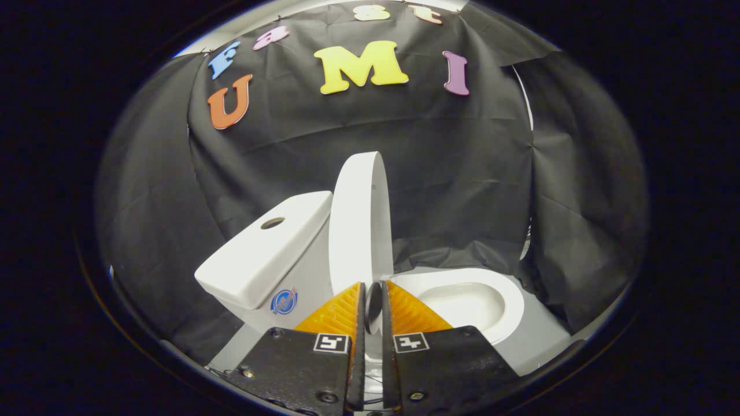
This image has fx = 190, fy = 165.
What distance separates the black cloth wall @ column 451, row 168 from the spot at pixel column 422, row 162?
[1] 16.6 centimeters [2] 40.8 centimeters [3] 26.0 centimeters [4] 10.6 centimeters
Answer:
1
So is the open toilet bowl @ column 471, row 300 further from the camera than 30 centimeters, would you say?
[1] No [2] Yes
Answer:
2
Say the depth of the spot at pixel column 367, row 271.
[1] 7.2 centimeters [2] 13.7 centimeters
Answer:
2
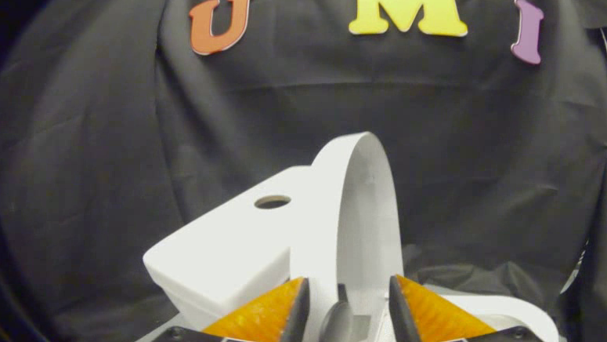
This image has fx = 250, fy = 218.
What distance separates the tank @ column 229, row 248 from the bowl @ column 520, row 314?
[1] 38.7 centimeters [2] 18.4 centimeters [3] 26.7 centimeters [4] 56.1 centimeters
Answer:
4
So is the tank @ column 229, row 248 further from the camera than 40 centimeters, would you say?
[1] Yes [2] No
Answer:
2
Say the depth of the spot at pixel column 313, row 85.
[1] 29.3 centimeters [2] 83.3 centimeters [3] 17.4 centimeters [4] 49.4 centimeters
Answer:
2
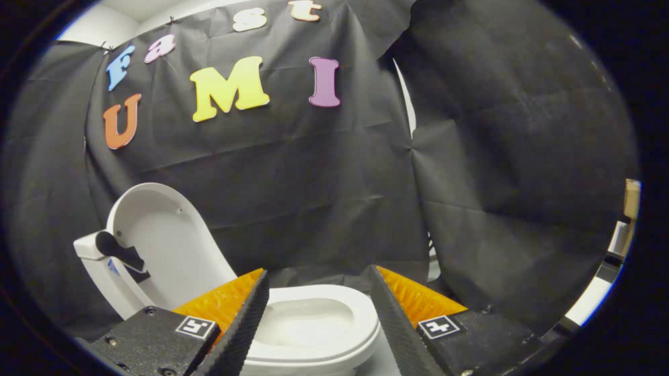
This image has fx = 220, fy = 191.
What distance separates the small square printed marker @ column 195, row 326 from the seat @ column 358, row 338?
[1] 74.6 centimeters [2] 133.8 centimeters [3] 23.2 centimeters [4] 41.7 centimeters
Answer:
4
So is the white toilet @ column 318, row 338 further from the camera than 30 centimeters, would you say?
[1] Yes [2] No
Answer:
1
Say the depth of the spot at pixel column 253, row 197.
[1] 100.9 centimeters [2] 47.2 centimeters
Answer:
1
